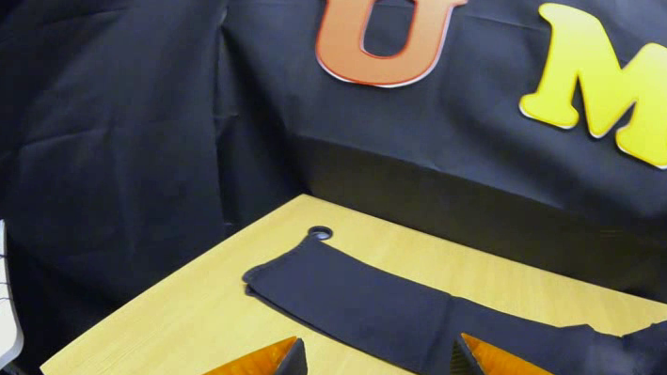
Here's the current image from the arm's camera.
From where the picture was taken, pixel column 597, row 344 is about 272mm away.
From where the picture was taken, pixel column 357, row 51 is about 576mm away.
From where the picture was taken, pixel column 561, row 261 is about 516mm away.
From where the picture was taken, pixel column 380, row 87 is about 574mm away.
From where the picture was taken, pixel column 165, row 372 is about 258mm away.
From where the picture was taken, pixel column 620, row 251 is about 421mm away.
